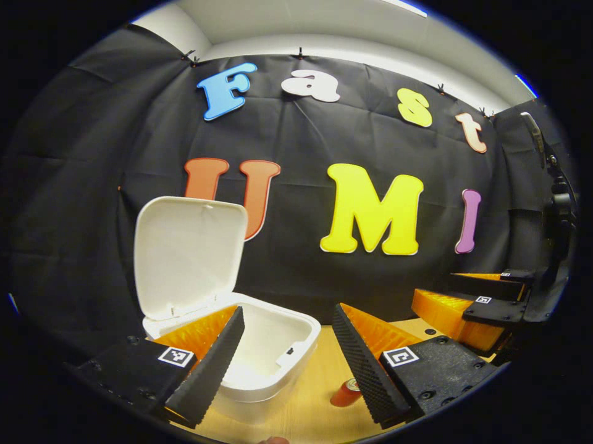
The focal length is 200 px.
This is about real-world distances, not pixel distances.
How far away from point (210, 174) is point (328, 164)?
0.38m

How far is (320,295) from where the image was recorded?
57.8 cm

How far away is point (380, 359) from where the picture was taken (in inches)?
2.50

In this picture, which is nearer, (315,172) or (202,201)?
(202,201)

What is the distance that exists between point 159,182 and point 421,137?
100.1 centimetres

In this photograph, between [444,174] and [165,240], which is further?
[444,174]

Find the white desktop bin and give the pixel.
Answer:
(269, 361)

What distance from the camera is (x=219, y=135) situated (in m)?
0.59

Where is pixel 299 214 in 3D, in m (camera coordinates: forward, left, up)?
(0.582, -0.010, 0.024)

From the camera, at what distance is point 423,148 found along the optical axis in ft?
2.02

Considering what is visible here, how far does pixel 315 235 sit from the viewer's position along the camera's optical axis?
0.58 metres

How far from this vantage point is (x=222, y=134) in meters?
0.59

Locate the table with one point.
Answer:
(319, 376)

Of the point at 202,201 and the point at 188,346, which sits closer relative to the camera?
the point at 188,346

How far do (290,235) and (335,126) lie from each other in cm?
45.4

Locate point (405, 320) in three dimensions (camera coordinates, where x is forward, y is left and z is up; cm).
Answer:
(60.0, -43.3, -44.0)

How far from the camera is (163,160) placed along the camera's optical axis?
21.26 inches

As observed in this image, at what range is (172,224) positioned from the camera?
207mm

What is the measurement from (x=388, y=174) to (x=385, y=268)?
0.35 metres

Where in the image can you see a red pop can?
(345,393)
